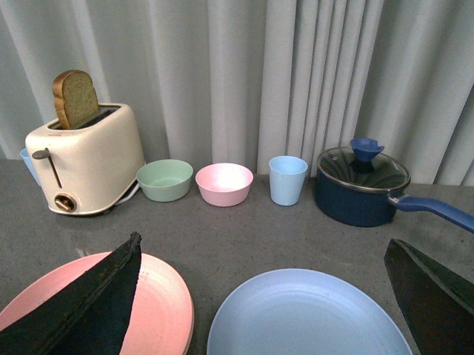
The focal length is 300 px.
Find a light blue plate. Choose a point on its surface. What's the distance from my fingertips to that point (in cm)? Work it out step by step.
Where the fingertips would meet: at (260, 247), depth ~ 10.0 cm
Light blue plate: at (286, 310), depth ~ 38.6 cm
Ahead = object depth - fingertip depth = 38.6 - 10.0 = 28.6 cm
Right of the fingertips ~ 5.8 cm
Down from the fingertips ~ 14.9 cm
Straight-line distance = sqrt(ahead**2 + right**2 + down**2) = sqrt(28.6**2 + 5.8**2 + 14.9**2) = 32.8 cm
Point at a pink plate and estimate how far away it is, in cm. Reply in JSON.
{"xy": [161, 321], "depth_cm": 36.8}
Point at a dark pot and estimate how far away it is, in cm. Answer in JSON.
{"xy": [361, 183], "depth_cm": 51.2}
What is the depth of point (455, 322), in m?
0.07
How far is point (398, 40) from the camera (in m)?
0.54
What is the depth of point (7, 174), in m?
0.70
